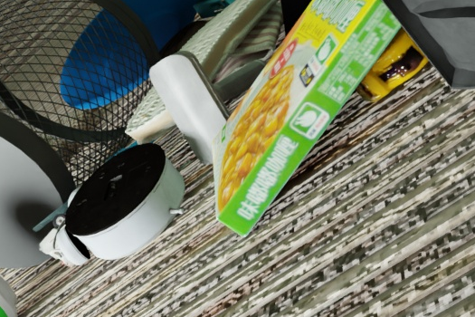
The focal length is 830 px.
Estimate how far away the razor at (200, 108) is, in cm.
68.4
